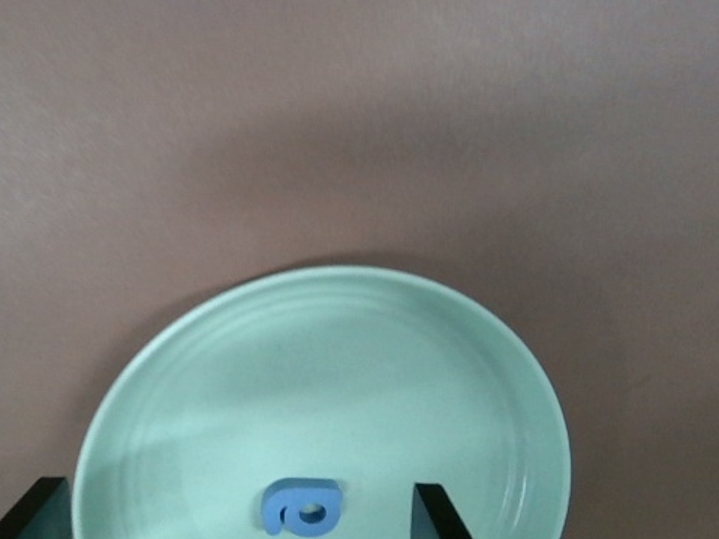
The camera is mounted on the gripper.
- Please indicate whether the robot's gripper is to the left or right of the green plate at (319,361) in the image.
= left
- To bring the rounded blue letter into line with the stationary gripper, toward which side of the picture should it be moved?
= left
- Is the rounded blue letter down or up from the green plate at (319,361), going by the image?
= down
